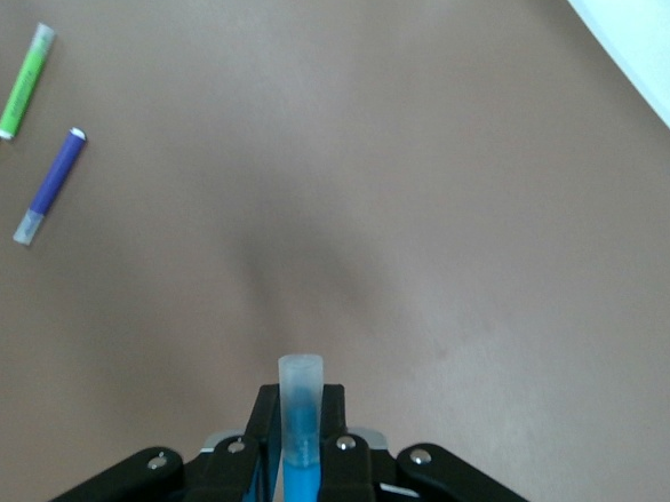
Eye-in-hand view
The blue marker near <302, 435> appears at a camera distance of 14.6 centimetres.
The spot at <277, 213> appears at a camera distance of 43.3 centimetres.
The range from the camera to the spot at <487, 417> is 38.6 centimetres.
In camera coordinates, the spot at <599, 169> has a depth of 40.1 centimetres.
The z-distance from the camera to the spot at <38, 97> is 48.3 centimetres.
The distance from the blue marker near <302, 435> to the spot at <487, 417> is 29.3 centimetres.
From where the picture was taken, the spot at <310, 376> is about 15.2 centimetres away.
